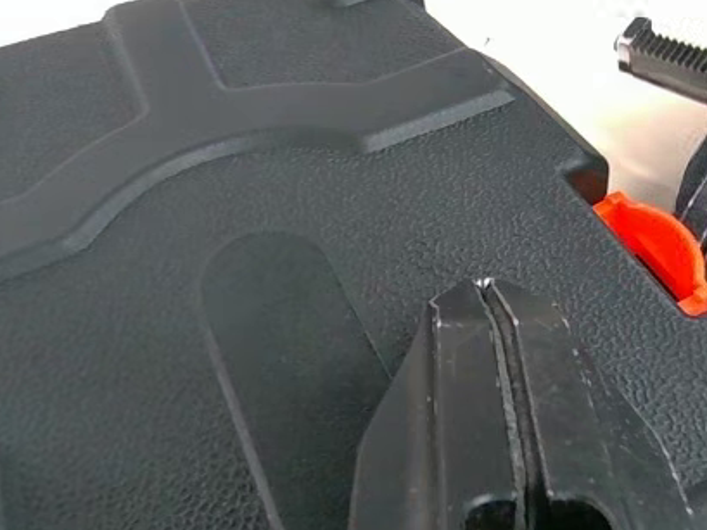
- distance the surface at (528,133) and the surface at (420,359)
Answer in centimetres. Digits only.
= 7
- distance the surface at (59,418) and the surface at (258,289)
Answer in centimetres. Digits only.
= 3
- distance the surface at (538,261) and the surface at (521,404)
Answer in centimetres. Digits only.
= 5
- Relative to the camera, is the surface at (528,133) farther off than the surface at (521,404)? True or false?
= true
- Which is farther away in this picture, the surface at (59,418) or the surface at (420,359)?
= surface at (59,418)
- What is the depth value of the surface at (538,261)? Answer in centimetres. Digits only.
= 11
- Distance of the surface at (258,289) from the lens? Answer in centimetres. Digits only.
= 11
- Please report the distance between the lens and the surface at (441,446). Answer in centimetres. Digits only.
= 6
